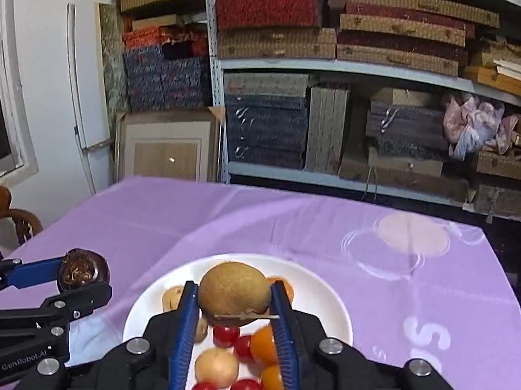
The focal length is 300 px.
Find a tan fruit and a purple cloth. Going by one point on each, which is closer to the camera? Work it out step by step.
Tan fruit: pixel (234, 291), depth ≈ 11.0 cm
Purple cloth: pixel (406, 285), depth ≈ 38.7 cm
Depths: 11.0 < 38.7
Closer: tan fruit
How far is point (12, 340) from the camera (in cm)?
10.8
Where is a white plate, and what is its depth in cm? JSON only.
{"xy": [334, 310], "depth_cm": 33.0}
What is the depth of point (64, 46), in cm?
115.9
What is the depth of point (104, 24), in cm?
130.1
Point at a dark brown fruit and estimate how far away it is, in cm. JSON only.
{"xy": [82, 273], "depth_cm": 19.4}
